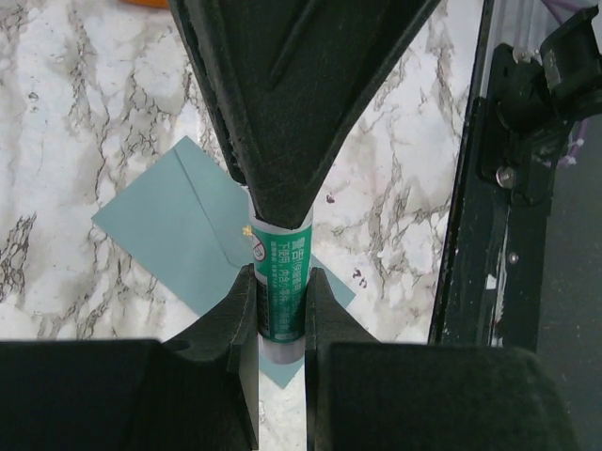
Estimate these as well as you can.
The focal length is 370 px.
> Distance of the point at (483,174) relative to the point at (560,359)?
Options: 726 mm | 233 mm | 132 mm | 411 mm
233 mm
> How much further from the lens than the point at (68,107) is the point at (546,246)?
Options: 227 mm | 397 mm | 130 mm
130 mm
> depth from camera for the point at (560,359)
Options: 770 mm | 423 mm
423 mm
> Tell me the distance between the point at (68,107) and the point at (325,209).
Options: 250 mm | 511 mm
250 mm
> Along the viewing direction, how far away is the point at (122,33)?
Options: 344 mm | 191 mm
344 mm
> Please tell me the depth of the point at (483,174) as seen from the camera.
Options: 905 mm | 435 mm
435 mm
